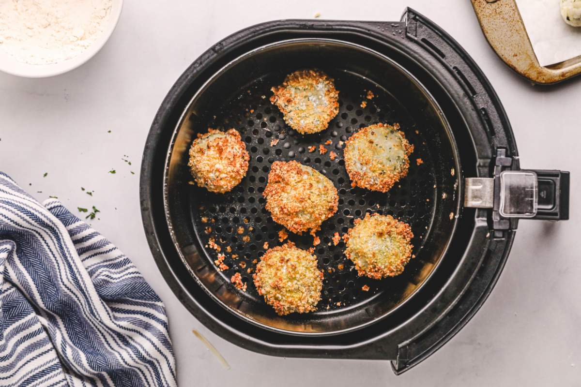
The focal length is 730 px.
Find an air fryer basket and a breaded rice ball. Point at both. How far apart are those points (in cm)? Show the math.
Air fryer basket: at (404, 98), depth ≈ 54.1 cm
Breaded rice ball: at (299, 197), depth ≈ 52.1 cm
Offset in the image plane ≈ 10.6 cm
Depth offset = 54.1 − 52.1 = 2.0 cm
Straight-line distance = √(offset in the image plane² + depth offset²) = √(10.6² + 2.0²) = 10.8 cm
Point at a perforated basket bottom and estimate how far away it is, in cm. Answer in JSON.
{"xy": [351, 200], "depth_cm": 54.8}
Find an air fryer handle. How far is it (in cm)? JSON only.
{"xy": [552, 195], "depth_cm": 46.4}
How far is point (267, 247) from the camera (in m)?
0.550
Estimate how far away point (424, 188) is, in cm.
54.6
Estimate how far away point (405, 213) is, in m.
0.548
